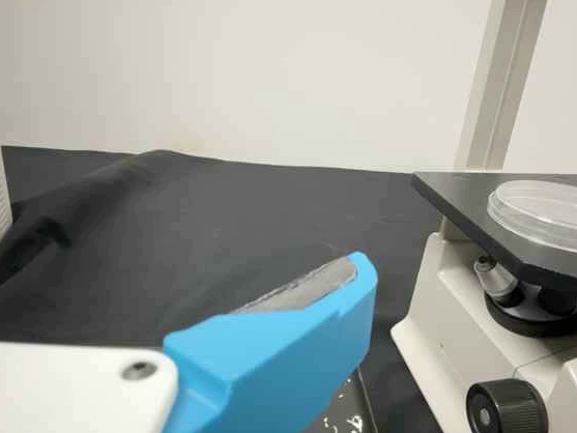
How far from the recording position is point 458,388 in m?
0.369

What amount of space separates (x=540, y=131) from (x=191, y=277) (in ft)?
2.550

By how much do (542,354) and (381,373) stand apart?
150 millimetres

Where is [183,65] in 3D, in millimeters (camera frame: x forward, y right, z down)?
(938, -216, -312)

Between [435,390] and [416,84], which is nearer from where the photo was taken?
[435,390]

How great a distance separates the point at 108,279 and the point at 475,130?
1.427 ft

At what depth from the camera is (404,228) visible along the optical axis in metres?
0.719

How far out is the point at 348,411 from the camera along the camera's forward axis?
228 millimetres

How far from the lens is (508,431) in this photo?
0.894ft

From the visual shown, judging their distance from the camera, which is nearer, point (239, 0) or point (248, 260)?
point (248, 260)

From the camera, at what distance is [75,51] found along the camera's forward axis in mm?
943

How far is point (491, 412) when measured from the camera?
28.2cm

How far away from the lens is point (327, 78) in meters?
0.926

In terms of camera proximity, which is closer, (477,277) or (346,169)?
(477,277)

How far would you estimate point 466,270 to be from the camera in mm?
400

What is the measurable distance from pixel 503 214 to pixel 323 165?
0.717 m

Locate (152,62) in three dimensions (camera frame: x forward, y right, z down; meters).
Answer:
(0.940, -0.279, -0.318)

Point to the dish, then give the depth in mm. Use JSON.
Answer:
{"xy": [561, 215], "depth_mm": 284}
